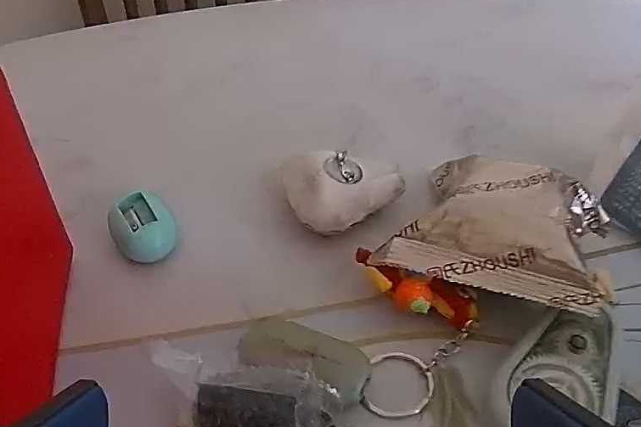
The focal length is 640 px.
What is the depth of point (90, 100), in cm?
39.2
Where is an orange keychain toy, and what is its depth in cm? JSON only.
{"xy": [420, 299], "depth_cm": 25.2}
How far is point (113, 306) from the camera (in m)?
0.274
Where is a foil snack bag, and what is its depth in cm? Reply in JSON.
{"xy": [497, 237], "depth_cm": 24.6}
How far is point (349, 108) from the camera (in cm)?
37.2
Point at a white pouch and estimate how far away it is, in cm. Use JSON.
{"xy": [340, 188], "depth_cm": 28.6}
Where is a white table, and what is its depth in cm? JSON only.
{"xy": [403, 58], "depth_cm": 41.1}
